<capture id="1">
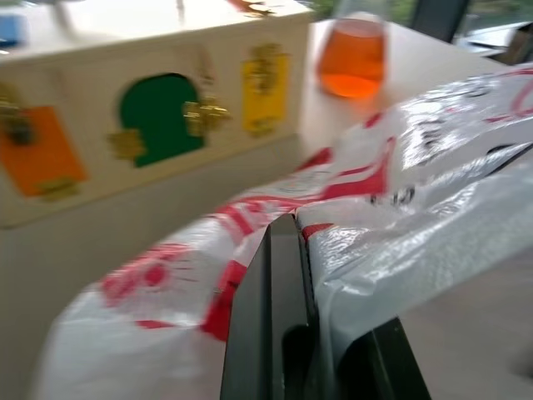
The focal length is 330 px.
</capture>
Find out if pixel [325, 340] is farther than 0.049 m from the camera Yes
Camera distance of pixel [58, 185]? 0.219 m
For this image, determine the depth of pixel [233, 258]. 0.108 m
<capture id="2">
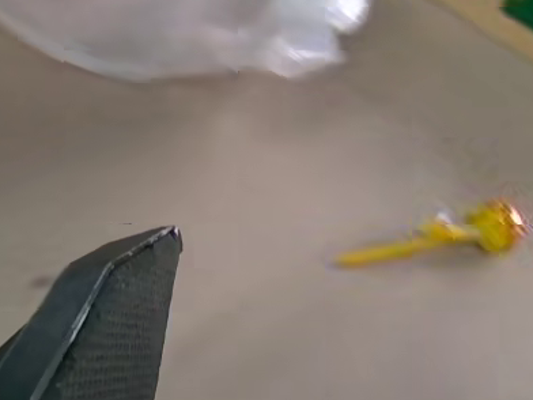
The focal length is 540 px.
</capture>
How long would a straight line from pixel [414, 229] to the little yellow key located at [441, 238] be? 0.011 m
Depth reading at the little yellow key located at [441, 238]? 0.196 m
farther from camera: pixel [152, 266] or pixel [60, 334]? Pixel [152, 266]
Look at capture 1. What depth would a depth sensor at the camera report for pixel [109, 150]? 0.221 m
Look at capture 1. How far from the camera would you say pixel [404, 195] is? 0.103 m
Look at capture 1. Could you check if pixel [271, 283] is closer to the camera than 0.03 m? No
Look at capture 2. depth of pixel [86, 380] 0.066 m
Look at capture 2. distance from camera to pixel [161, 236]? 0.097 m
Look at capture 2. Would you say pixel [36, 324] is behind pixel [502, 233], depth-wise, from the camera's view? No
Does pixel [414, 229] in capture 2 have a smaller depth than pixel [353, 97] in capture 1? Yes
